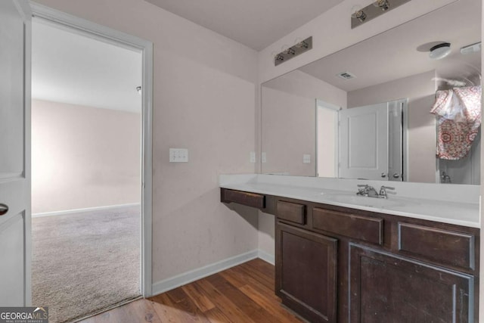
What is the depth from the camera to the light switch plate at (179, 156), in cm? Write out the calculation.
Opposite edges: (169, 155), (188, 155)
True size across the line of sight ≈ 16.6 cm
Size in pixels = 188 − 169 = 19 px
Focal length ≈ 220 px
Depth = focal length × true size ÷ size in pixels = 220 × 16.6 ÷ 19 = 192.2 cm
